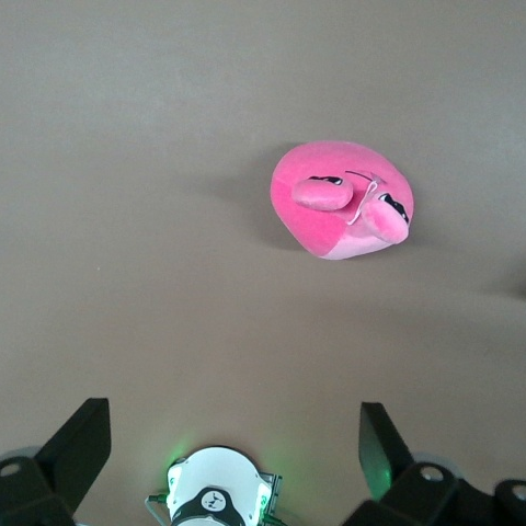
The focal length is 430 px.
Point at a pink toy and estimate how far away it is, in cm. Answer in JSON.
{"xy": [340, 196], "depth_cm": 42.7}
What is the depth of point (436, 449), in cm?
70.3
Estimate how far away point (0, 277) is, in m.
0.699
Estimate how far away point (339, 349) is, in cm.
67.7
